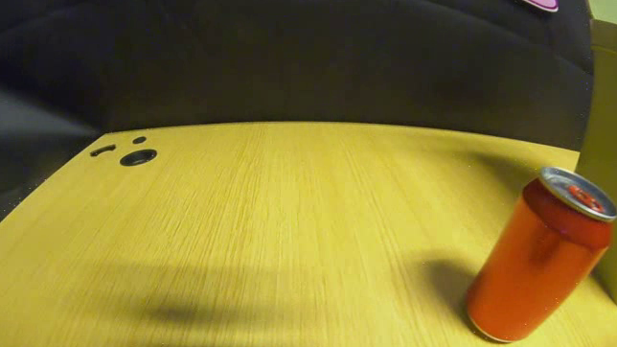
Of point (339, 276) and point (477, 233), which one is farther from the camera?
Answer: I think point (477, 233).
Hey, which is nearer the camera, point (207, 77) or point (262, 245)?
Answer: point (262, 245)
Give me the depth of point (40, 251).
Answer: That's 19 centimeters.
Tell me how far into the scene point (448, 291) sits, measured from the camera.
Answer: The depth is 20 centimeters.
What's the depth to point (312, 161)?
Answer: Point (312, 161) sits about 38 centimeters away.
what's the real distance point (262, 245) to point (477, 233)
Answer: I get 21 centimeters.
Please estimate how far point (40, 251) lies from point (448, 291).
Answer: It's about 35 centimeters.
